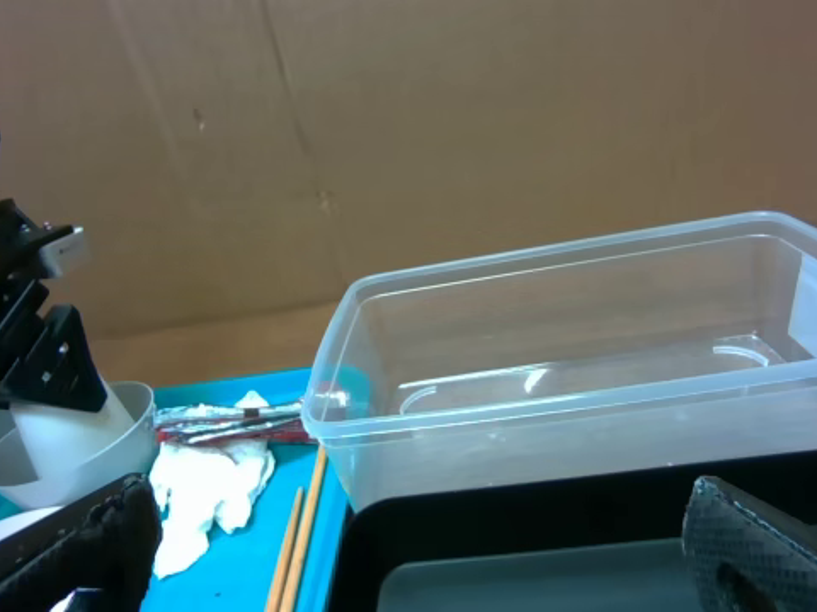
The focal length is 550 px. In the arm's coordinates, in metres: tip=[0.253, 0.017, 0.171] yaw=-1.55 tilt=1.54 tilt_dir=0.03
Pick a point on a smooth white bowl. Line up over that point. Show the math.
Smooth white bowl: at (5, 475)
Where the gripper would land: below the picture
Offset right in the picture ≈ -0.333 m
Offset up in the picture ≈ 0.223 m
Picture right, in the arm's axes = (cos(yaw), sin(yaw)) = (cos(-1.55), sin(-1.55)) = (0.021, -1.000)
Picture up, in the arm's axes = (-sin(yaw), cos(yaw)) = (1.000, 0.021)
Move = offset right * picture right + offset up * picture up = -0.333 * (0.021, -1.000) + 0.223 * (1.000, 0.021) = (0.216, 0.338) m
Goal = tip + move = (0.253, 0.017) + (0.216, 0.338) = (0.469, 0.355) m
Length of the move = sqrt(0.216^2 + 0.338^2) = 0.401 m
Lined up already (within 0.02 m)? 0.401 >= 0.02, so no
